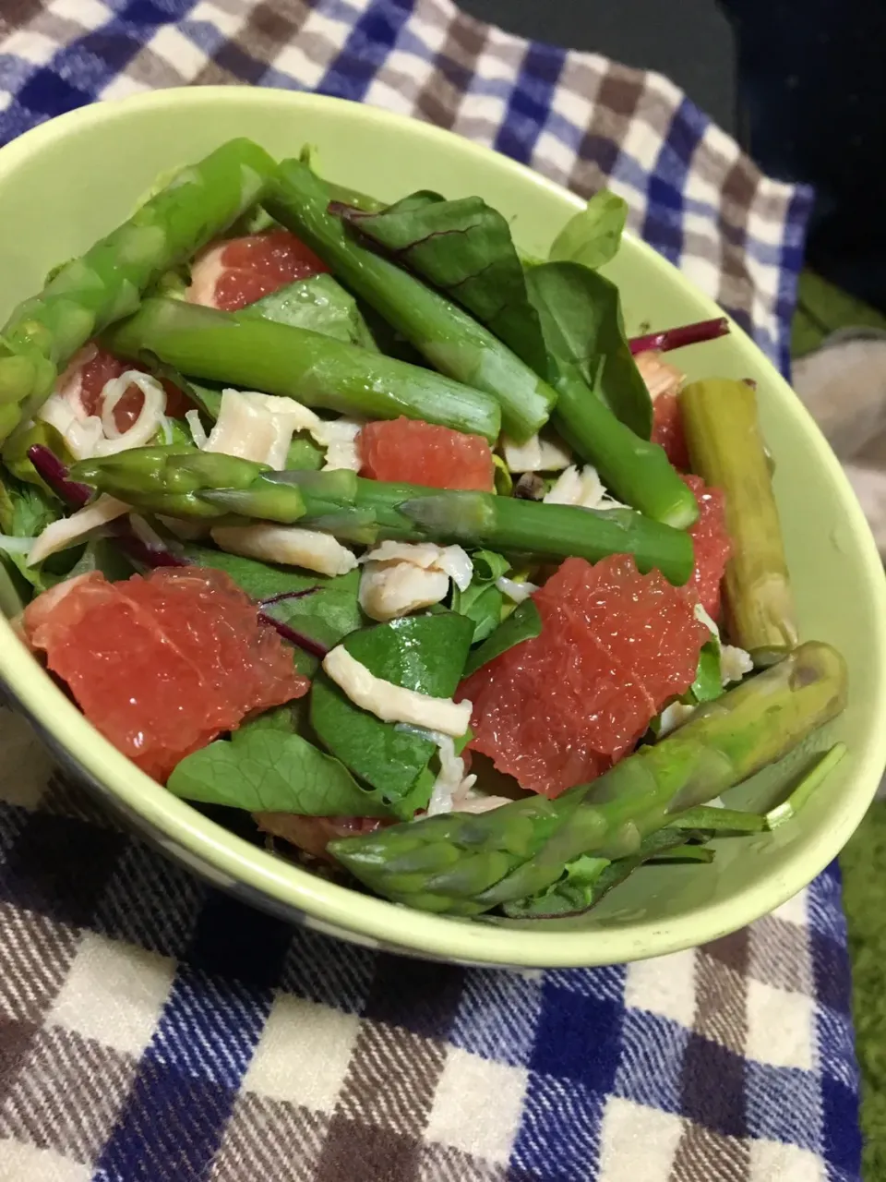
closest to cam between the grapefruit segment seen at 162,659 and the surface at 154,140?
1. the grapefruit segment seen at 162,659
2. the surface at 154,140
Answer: 1
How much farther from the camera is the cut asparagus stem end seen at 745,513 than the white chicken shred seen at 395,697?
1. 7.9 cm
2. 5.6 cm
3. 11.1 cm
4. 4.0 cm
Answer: 2
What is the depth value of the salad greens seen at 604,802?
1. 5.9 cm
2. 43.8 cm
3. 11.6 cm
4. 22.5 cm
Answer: 4
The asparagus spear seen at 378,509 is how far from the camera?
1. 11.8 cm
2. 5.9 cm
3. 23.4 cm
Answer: 3
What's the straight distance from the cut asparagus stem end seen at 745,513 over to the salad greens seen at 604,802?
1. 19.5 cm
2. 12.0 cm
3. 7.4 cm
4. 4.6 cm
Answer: 3
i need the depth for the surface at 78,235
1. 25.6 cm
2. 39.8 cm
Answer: 1
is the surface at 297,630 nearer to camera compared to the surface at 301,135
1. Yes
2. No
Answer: 1
